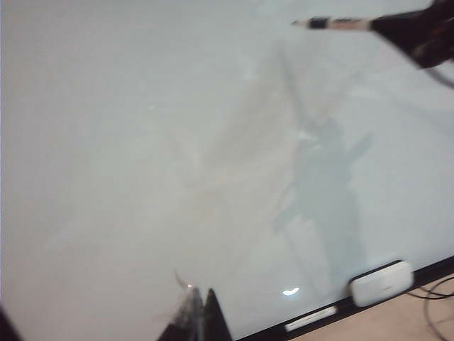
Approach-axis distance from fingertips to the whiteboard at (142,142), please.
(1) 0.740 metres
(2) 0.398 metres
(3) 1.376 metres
2
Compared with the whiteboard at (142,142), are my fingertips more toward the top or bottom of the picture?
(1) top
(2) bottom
2
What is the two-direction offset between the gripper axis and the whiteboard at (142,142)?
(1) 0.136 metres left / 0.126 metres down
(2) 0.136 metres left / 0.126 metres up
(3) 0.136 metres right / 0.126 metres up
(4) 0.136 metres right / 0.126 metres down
1
